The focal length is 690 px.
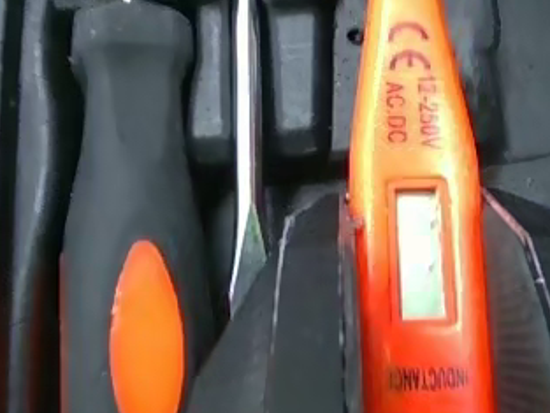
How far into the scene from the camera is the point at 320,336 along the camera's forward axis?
0.065 metres

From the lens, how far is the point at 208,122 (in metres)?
0.131

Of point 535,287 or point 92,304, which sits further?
point 92,304

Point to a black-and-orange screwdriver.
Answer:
(125, 318)

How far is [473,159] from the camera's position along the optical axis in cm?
9.4

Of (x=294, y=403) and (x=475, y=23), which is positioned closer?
(x=294, y=403)

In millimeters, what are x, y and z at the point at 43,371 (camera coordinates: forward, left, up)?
(123, 39, -28)

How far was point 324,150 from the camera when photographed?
129 millimetres

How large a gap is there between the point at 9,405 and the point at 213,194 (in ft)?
0.162

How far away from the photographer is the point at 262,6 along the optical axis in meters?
0.134

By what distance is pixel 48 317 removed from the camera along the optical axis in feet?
0.412

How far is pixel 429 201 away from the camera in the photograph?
0.291 ft

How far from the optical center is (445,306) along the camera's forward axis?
0.275 feet

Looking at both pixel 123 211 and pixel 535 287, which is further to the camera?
pixel 123 211

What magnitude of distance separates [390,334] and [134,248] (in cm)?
5.2

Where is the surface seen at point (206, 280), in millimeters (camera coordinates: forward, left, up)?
(125, 12, -13)

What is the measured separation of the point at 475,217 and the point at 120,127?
68 millimetres

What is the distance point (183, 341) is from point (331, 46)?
0.062m
